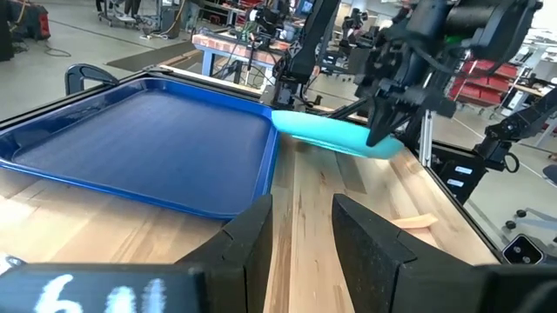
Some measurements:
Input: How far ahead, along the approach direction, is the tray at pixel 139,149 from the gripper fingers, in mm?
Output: 324 mm or so.
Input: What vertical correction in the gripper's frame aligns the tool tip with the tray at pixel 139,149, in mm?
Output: Move the gripper 81 mm down.
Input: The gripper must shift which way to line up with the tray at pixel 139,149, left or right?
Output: For the tray at pixel 139,149, it's left.
